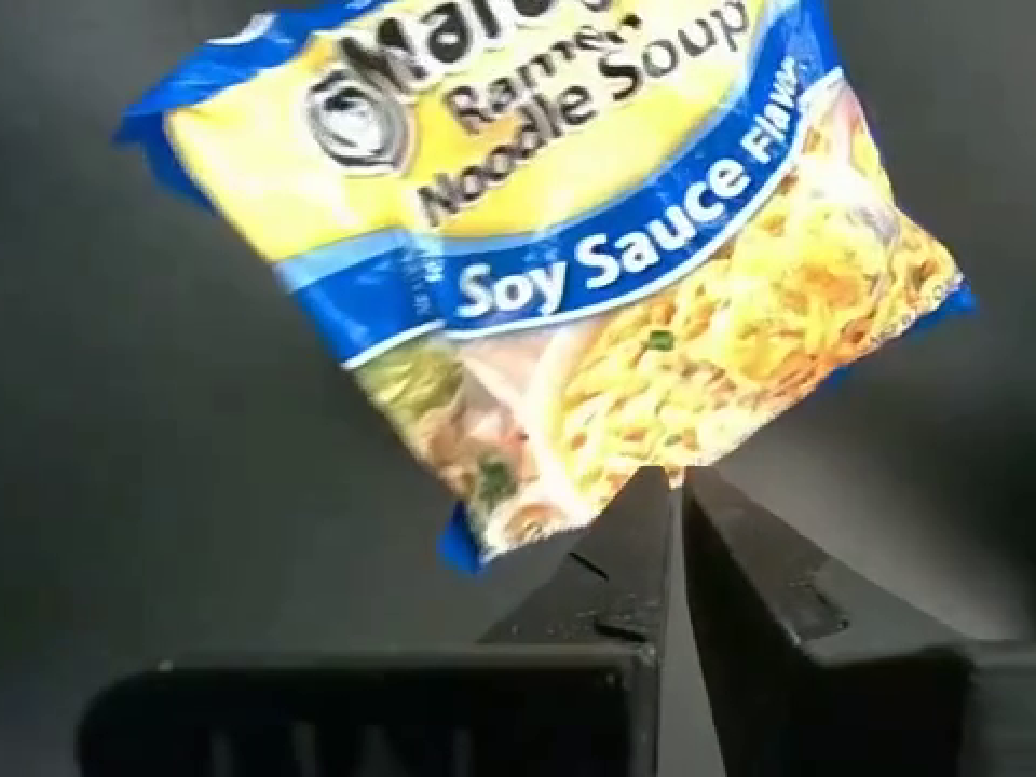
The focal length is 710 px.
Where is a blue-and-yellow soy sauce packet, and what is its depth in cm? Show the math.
Pixel: (562, 257)
Opposite edges: (321, 323), (836, 60)
Apparent span = sqrt((836 - 321)^2 + (323 - 60)^2) = 578 px
Real span ≈ 11.1 cm
Depth = focal length * real span / apparent span = 710 * 11.1 / 578 = 13.6 cm
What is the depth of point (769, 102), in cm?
13.0
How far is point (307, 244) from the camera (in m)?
0.131
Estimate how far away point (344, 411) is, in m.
0.178
